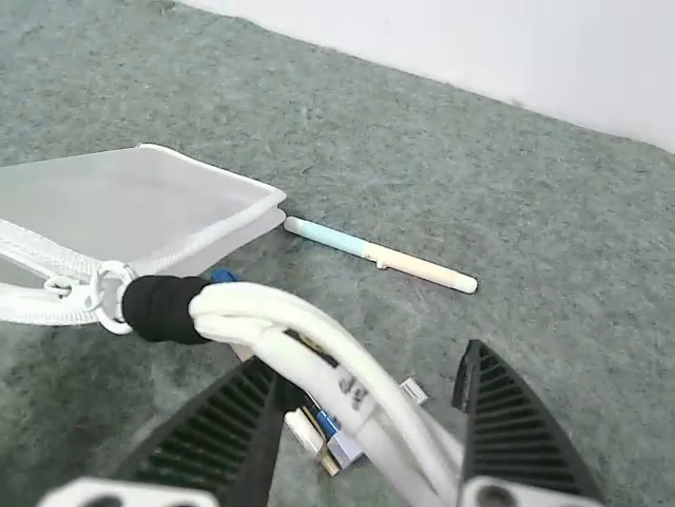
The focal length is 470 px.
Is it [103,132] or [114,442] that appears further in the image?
[103,132]

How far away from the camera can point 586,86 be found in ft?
1.573

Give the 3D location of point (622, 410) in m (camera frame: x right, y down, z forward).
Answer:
(0.175, 0.099, 0.303)

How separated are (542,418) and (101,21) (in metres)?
0.619

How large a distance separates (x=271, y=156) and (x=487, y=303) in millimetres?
226

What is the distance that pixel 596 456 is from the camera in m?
0.284

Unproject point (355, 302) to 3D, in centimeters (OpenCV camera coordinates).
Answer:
(0.6, 3.4, 33.4)

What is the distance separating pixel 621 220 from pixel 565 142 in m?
0.097

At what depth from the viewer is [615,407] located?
0.304 metres

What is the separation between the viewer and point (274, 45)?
524 millimetres

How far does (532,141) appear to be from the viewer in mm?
457

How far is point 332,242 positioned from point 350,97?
196mm

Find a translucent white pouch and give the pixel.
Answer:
(128, 202)

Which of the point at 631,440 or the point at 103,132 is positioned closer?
the point at 631,440

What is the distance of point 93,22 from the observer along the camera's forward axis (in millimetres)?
534

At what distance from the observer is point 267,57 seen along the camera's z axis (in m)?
0.513

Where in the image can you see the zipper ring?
(107,290)

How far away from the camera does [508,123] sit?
0.470 meters

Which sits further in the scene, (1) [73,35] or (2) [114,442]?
(1) [73,35]
